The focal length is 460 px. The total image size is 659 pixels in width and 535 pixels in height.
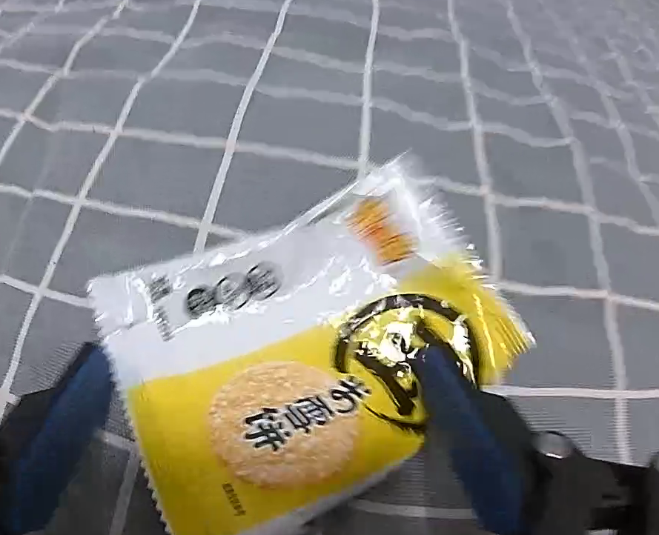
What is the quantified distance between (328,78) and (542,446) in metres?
0.172

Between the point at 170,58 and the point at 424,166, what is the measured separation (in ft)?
0.424

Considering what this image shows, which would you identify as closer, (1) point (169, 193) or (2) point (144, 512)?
(2) point (144, 512)

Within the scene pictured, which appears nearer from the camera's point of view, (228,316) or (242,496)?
(242,496)

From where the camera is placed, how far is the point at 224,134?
168mm

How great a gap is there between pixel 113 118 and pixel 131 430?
12.7 cm

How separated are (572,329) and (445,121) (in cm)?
10.1

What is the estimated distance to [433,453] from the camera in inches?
4.55

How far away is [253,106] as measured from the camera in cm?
17.8

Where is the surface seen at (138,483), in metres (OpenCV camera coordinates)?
(-0.047, 0.057, 0.101)

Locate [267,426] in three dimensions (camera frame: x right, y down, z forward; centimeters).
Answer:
(-1.4, 3.9, 10.7)

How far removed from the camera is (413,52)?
215 millimetres

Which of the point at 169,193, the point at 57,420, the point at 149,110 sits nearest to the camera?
the point at 57,420

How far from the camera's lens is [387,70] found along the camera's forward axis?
20.3 centimetres

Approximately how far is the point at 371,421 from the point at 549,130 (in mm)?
163

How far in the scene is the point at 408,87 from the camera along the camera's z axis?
0.644 ft

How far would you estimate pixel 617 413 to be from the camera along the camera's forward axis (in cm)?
12.6

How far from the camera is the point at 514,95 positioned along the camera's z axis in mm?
206

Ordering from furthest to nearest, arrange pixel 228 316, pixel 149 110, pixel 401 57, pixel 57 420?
1. pixel 401 57
2. pixel 149 110
3. pixel 228 316
4. pixel 57 420

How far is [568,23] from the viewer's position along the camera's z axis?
29.6 centimetres

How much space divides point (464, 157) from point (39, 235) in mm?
164

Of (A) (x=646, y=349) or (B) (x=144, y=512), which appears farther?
(A) (x=646, y=349)

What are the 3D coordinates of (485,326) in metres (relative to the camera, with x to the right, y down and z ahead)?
(0.046, 0.018, 0.128)
